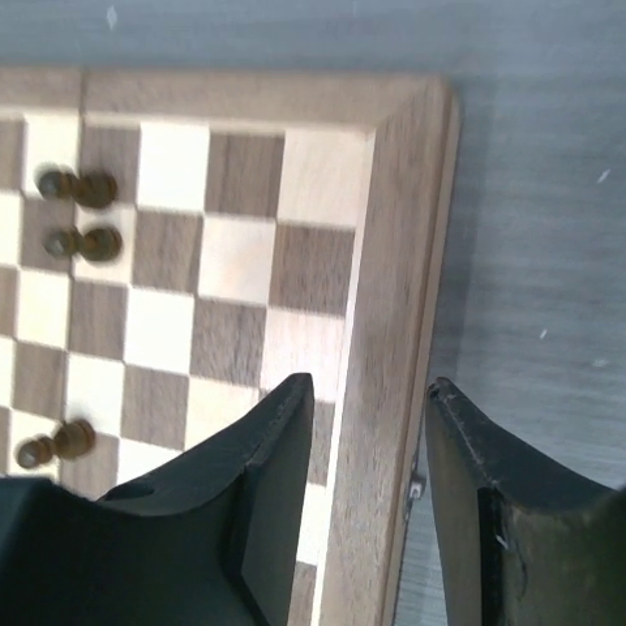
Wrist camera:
- Check whether the board at (x=281, y=170) sits less than 200 millimetres away from the jaw tips. (Y/N)
- Y
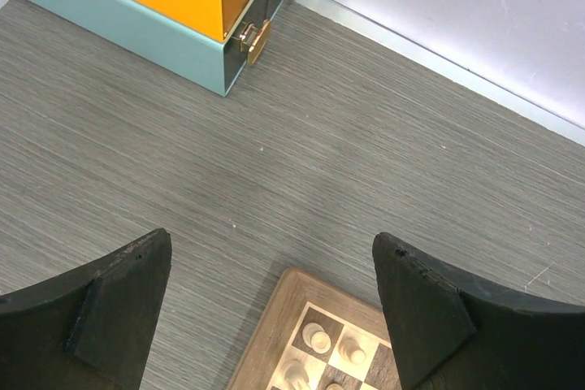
- Check whether the board at (x=290, y=361) sits less than 400 millimetres away from the jaw tips. (Y/N)
- Y
